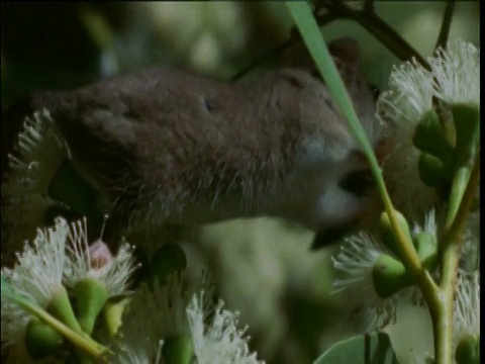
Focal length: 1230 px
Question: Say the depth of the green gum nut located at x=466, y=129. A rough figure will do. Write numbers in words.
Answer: Nine inches

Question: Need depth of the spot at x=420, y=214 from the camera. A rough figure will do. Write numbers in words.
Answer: Ten inches

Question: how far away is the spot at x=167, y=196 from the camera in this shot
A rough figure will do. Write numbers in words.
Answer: Ten inches

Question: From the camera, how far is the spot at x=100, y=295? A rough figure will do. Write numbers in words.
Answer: Nine inches

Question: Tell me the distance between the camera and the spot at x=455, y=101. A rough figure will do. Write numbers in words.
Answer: Nine inches

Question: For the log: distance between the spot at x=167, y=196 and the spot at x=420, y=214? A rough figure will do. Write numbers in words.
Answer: Two inches

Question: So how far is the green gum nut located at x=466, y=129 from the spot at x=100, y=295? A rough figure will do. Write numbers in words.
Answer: Three inches

